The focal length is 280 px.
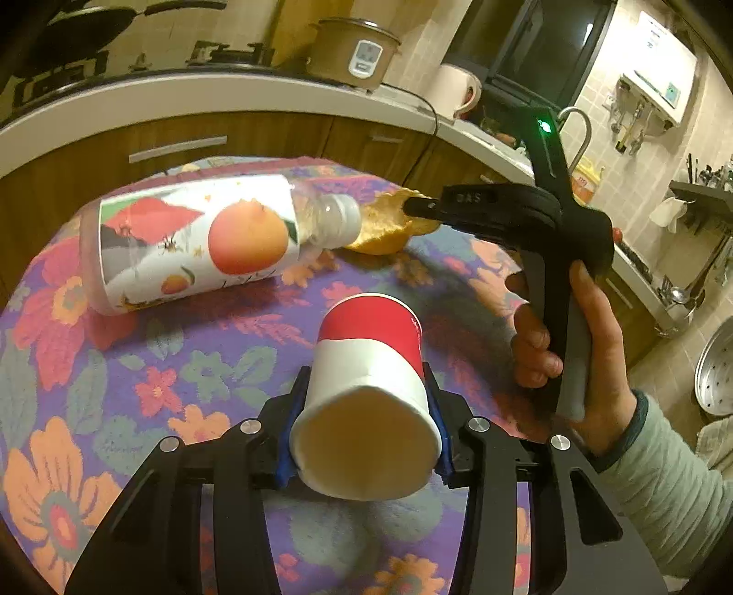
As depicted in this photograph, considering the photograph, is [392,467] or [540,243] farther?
[540,243]

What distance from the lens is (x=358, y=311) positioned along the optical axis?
0.114m

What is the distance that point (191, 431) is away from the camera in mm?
108

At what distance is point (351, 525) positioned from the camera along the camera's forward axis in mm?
104

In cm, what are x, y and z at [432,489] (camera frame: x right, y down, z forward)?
(3.6, 10.3, 12.8)

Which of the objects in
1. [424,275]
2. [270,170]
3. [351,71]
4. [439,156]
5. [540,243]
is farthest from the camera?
[439,156]

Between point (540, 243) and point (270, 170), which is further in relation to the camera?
point (270, 170)

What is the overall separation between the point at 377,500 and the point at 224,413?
8.6 centimetres

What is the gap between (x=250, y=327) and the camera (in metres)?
0.161

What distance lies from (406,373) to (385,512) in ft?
0.286

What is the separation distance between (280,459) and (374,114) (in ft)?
2.035

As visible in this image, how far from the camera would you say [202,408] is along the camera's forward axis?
0.388 feet

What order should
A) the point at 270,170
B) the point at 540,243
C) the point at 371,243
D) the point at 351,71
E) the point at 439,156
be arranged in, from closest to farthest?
the point at 540,243 → the point at 371,243 → the point at 270,170 → the point at 351,71 → the point at 439,156

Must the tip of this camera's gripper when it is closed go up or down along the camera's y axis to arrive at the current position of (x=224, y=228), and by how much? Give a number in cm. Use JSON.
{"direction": "up", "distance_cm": 7.3}

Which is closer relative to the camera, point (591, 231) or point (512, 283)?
point (591, 231)

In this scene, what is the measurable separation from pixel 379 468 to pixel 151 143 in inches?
15.17

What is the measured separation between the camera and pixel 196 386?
125 millimetres

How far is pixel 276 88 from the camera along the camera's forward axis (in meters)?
0.301

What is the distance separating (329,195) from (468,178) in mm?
741

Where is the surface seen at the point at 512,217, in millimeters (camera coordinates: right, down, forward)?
(85, -50, 143)

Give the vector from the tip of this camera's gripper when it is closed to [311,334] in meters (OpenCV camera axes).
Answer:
(-0.034, -0.015, 0.043)

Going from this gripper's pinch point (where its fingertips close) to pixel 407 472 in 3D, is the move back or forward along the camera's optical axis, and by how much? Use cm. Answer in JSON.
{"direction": "back", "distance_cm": 5.2}

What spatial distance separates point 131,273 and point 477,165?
87.0cm

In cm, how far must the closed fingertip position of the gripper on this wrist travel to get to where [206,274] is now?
9.8

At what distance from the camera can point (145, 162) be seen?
0.760 feet

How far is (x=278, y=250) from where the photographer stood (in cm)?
15.0

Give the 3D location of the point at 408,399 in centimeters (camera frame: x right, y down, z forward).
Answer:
(1.1, 2.6, 7.3)
